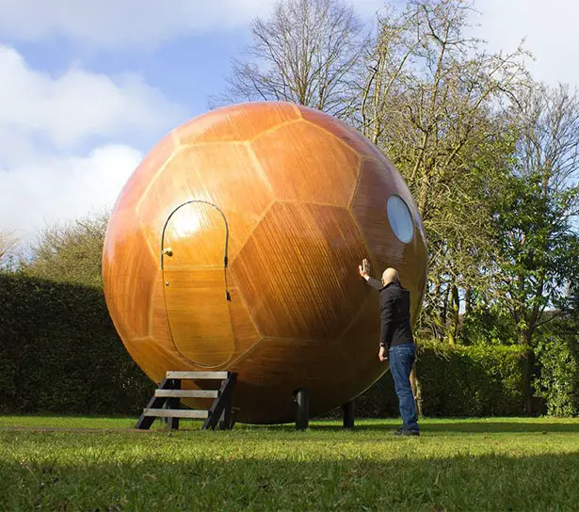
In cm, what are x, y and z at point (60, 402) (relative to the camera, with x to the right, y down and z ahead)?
(-408, 261, 1316)

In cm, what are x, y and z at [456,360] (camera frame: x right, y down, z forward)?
(433, 271, 1917)

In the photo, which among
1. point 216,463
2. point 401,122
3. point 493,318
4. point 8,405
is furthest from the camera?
point 493,318

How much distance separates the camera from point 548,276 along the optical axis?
23703mm

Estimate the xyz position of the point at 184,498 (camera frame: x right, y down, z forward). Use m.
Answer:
(-0.45, 1.05, 3.18)

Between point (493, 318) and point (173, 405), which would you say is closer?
point (173, 405)

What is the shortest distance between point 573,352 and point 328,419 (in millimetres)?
9835

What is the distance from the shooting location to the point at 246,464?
4176 mm

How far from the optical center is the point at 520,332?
25078mm

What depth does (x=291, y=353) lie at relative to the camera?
7.42 meters

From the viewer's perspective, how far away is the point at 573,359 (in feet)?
68.2

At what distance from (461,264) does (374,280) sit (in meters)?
10.3

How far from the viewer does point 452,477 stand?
3811mm

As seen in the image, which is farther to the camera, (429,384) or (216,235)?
(429,384)

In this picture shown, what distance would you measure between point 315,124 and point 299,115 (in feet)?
0.75

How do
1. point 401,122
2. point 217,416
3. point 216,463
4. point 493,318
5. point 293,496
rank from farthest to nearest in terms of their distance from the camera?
point 493,318 > point 401,122 > point 217,416 > point 216,463 > point 293,496

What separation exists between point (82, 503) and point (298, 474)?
1186mm

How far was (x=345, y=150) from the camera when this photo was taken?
26.5 ft

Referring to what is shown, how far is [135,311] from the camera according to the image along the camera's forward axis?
7844 millimetres

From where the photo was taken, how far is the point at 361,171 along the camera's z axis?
7969 millimetres

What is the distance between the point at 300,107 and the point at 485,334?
18334 millimetres

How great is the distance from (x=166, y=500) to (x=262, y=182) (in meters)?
4.64

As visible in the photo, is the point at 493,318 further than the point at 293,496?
Yes
